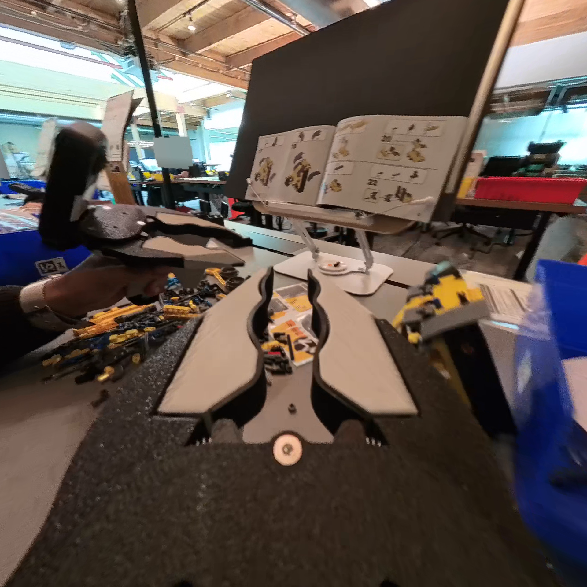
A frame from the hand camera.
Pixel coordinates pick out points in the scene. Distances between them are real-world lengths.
The spot at <186, 247> and the spot at <81, 369> are 0.18 m apart.
Between the spot at <186, 247> and the spot at <515, 305>, the lens is nearest to the spot at <186, 247>.
The z-distance from the camera to the spot at <81, 369> is 0.27 m.
The depth at the spot at <30, 533> is 0.16 m.
The spot at <103, 416> sits 0.06 m from the camera.
